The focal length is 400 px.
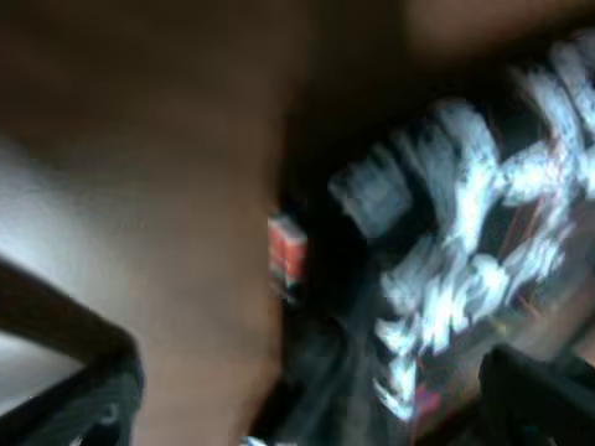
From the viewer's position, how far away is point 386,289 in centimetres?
9.2

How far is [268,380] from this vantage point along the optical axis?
146 mm

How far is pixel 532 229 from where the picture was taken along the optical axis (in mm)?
120

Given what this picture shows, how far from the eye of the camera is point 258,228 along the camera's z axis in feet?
0.342

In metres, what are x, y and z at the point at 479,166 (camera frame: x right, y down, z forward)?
(0.043, -0.013, 0.095)

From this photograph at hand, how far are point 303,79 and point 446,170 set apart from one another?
0.039 m

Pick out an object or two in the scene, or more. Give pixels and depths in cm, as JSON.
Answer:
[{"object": "jersey", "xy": [467, 248], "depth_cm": 10.3}]

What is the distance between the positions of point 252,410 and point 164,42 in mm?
131

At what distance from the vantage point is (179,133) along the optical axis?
0.079m

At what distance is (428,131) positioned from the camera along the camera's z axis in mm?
94

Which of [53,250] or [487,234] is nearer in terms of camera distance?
[53,250]

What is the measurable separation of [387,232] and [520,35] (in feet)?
0.297

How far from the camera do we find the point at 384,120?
0.365 ft

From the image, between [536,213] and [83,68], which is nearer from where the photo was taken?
[83,68]

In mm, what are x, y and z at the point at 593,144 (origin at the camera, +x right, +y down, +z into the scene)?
(87, -23, 115)

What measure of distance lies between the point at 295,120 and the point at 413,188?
0.103ft

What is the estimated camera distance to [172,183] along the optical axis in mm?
84
